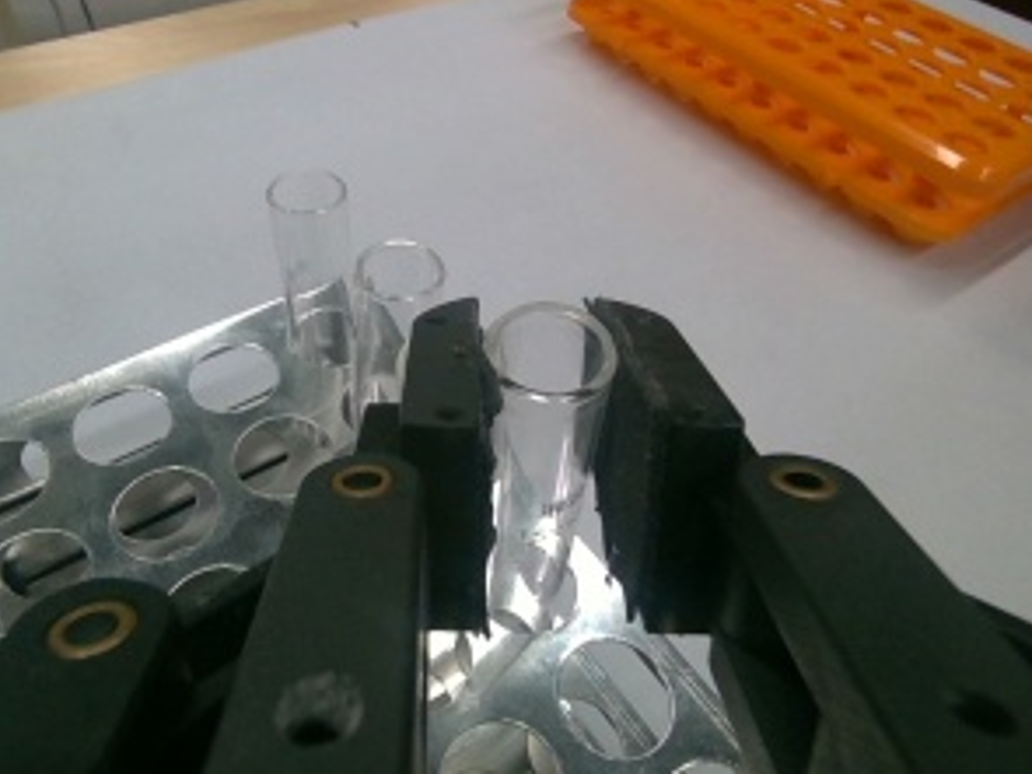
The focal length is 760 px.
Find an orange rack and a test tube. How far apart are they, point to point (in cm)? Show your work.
Orange rack: pixel (918, 117), depth ≈ 31.2 cm
Test tube: pixel (306, 194), depth ≈ 14.1 cm
Gap across the image ≈ 23.1 cm
Depth gap = 31.2 - 14.1 = 17.1 cm
Straight-line distance = √(gap across the image² + depth gap²) = √(23.1² + 17.1²) = 28.7 cm
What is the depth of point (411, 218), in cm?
31.5
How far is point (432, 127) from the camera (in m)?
0.363
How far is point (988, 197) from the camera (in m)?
0.301
